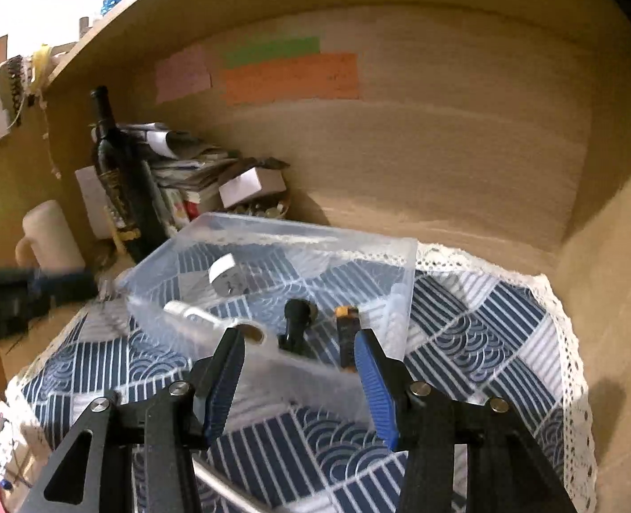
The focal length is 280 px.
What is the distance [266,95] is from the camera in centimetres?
34.6

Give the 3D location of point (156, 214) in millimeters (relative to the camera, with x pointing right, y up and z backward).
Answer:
(-247, 68, -378)

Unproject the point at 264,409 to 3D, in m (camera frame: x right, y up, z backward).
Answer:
(-0.039, -0.121, -0.193)

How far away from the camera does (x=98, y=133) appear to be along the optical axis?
27.3cm

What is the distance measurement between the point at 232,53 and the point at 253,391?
43.9 cm

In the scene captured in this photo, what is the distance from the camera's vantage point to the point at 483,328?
24.2cm

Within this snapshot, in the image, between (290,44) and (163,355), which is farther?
(290,44)

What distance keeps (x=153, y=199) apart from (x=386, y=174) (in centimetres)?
34.1

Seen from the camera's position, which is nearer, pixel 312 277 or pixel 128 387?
pixel 128 387

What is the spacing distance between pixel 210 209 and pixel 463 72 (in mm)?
390

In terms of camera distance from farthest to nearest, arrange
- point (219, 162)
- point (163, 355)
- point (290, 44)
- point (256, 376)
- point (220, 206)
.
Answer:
point (220, 206) → point (219, 162) → point (290, 44) → point (163, 355) → point (256, 376)

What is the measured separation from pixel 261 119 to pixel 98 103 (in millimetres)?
248

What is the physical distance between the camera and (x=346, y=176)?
374 mm

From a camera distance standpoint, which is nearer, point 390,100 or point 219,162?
point 390,100

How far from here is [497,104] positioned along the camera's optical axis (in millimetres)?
234

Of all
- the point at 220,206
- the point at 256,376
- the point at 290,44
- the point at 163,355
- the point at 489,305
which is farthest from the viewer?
the point at 220,206

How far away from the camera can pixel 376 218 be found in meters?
0.391

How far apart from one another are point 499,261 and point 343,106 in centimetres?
30.1

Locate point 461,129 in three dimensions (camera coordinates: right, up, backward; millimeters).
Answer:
(178, 153, -274)

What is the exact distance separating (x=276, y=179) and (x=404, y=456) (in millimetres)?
373

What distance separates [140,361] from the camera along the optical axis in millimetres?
224

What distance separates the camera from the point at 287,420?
18.5 cm

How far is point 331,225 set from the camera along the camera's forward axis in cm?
42.8
